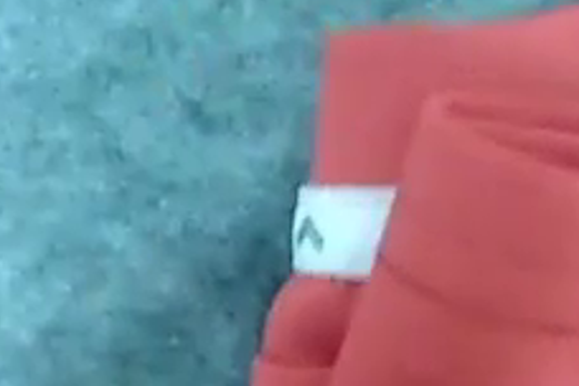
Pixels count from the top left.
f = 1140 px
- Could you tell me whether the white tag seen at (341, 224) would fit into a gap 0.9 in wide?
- yes
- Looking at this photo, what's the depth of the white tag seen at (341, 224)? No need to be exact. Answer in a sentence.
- Relative to the camera, the white tag seen at (341, 224) sits at a depth of 14 cm.
